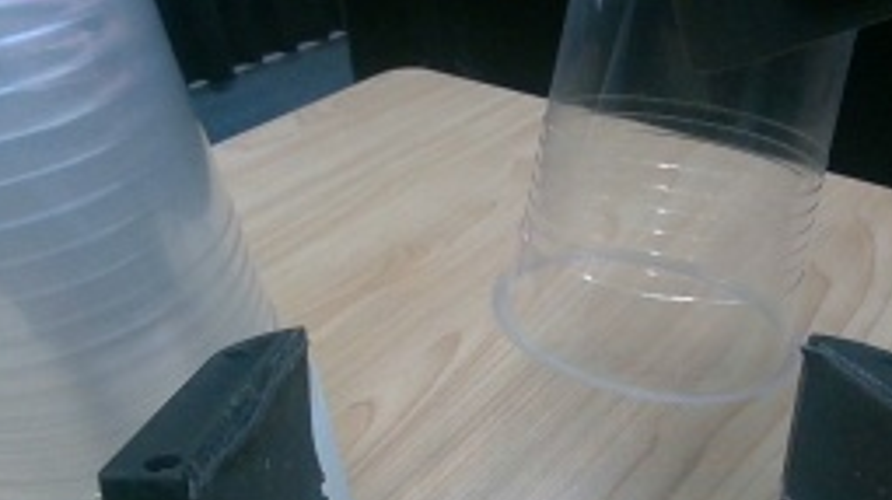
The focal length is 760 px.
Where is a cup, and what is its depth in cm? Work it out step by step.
Location: (645, 295)
Edge pixels: (543, 143), (814, 211)
Size in the image = √((814 - 543)² + (211 - 143)²) = 279 px
Actual size ≈ 5.2 cm
Distance from the camera = focal length × actual size / size in the image = 760 × 5.2 / 279 = 14.2 cm
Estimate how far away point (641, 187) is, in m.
0.133
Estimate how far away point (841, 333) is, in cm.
30.2
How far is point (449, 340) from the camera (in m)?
0.312
